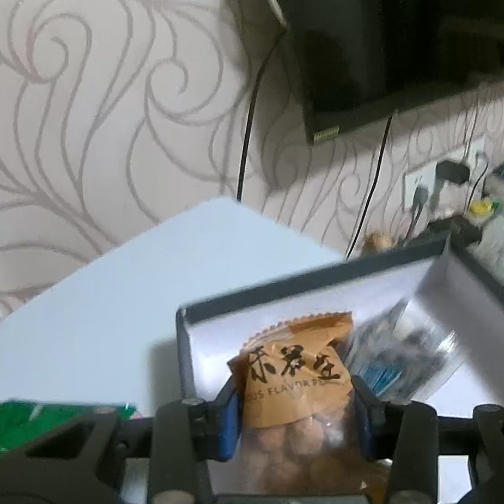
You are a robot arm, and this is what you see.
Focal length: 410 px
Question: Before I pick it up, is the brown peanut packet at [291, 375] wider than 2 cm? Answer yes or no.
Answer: Yes

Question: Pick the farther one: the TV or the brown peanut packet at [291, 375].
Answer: I'd go with the TV.

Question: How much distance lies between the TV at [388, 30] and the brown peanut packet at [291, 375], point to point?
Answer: approx 54.0 cm

